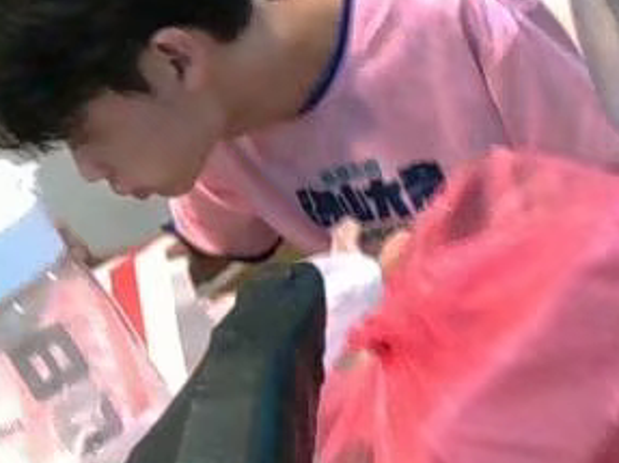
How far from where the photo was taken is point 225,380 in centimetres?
8.0

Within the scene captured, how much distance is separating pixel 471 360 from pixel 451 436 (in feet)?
0.077

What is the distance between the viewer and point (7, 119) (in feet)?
2.091

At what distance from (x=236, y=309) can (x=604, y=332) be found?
0.192 m

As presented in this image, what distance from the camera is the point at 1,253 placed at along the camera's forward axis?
0.295 meters

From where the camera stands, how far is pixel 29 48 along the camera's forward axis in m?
0.610

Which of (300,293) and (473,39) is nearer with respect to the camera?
(300,293)

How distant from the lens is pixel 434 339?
0.265 m

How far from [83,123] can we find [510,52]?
0.336 metres

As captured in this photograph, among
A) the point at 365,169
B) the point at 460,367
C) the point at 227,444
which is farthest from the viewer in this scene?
the point at 365,169

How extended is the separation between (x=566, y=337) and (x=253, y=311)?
0.182m

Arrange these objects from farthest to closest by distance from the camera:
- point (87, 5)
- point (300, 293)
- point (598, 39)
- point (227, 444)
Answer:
1. point (87, 5)
2. point (598, 39)
3. point (300, 293)
4. point (227, 444)

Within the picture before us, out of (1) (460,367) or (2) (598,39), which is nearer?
(1) (460,367)

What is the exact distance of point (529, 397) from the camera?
24.2cm

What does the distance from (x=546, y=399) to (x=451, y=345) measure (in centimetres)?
3.2

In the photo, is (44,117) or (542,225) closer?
(542,225)

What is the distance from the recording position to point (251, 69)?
72.4 cm

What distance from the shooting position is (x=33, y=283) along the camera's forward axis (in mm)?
301

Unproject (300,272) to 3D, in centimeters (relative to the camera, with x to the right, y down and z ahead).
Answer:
(-0.1, 0.5, 10.1)

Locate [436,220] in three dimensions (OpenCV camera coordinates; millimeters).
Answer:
(48, -4, 331)

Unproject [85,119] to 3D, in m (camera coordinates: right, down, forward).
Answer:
(-0.164, -0.084, 0.666)

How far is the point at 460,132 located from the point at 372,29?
0.115 metres

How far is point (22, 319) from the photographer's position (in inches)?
11.66
